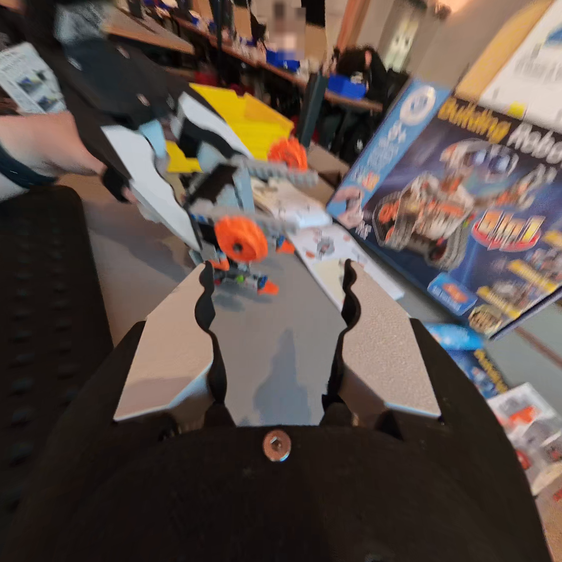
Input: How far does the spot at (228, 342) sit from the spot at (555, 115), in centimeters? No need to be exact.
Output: 51 centimeters
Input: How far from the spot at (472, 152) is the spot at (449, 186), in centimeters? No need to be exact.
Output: 5 centimeters
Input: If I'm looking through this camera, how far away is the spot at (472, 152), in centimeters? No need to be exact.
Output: 31 centimeters
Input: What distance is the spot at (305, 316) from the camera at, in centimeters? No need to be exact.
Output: 29 centimeters
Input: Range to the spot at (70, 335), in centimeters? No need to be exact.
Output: 19 centimeters
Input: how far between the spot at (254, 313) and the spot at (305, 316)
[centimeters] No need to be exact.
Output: 6 centimeters
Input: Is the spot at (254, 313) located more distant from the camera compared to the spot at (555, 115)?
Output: no
